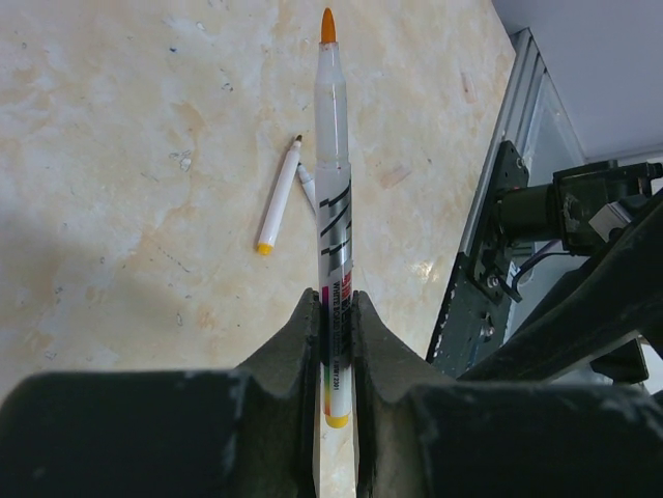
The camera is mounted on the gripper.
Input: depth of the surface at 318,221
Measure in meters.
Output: 0.114 meters
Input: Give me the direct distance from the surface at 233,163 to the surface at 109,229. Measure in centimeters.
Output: 8.1 centimeters
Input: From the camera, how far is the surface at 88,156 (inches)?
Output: 7.6 inches
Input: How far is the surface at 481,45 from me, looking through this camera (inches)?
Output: 19.1 inches
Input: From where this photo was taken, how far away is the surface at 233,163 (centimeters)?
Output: 24.6 centimeters
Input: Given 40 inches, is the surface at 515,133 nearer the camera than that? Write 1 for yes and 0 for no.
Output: 1
